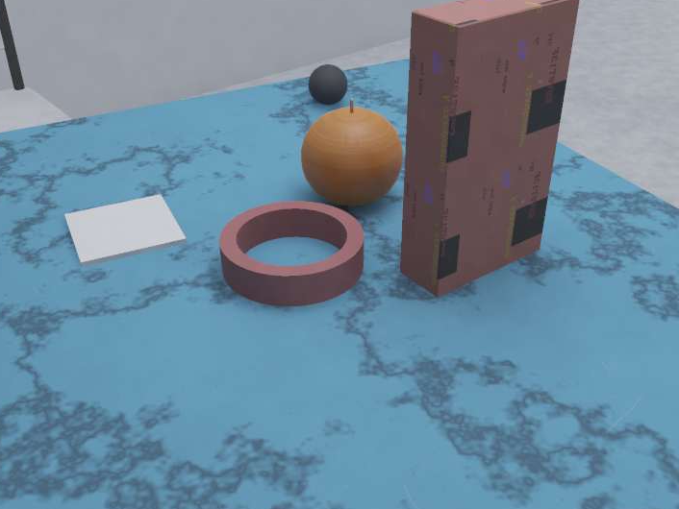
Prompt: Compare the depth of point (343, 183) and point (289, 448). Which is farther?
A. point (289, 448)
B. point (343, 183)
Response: B

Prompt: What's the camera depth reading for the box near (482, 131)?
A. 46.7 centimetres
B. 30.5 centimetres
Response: A

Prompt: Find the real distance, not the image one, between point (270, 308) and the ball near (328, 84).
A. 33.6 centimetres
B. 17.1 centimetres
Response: A

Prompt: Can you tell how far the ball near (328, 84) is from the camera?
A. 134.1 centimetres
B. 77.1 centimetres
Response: B

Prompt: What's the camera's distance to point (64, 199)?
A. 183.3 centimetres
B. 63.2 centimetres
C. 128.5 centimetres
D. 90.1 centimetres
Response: B

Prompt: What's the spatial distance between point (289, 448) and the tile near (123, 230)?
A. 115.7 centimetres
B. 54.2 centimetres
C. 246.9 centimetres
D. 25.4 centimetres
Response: D

